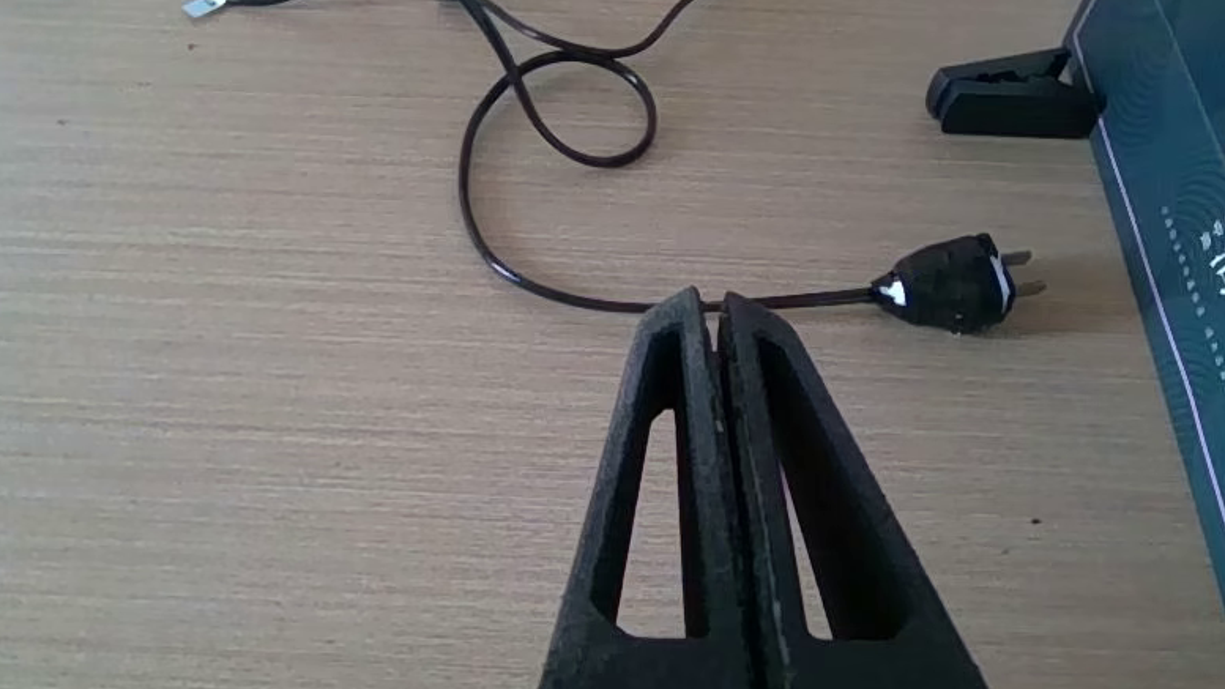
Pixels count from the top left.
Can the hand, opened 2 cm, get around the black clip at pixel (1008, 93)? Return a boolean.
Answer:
false
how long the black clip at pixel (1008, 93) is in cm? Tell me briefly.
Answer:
7 cm.
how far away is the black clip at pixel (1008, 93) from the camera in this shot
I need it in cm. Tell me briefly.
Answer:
Roughly 42 cm from the viewpoint.
